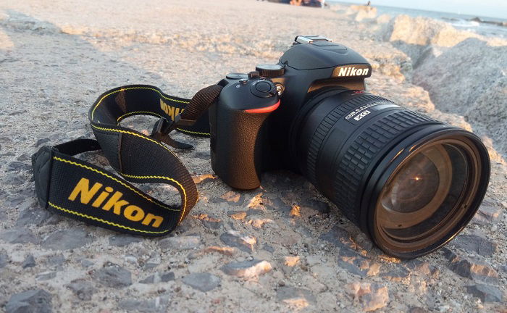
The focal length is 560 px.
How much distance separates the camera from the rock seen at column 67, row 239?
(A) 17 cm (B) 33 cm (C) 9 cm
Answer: (B)
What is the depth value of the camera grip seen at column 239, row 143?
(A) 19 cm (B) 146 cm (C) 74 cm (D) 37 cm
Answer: (D)
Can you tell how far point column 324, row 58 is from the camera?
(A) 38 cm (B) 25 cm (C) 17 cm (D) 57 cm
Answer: (A)
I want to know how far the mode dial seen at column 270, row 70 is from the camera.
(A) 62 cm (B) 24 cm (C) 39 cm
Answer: (C)
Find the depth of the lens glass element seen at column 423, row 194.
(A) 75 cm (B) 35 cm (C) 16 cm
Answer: (B)
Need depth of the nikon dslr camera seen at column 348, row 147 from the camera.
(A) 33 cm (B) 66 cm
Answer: (A)
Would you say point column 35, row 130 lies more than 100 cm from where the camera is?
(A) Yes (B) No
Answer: (B)
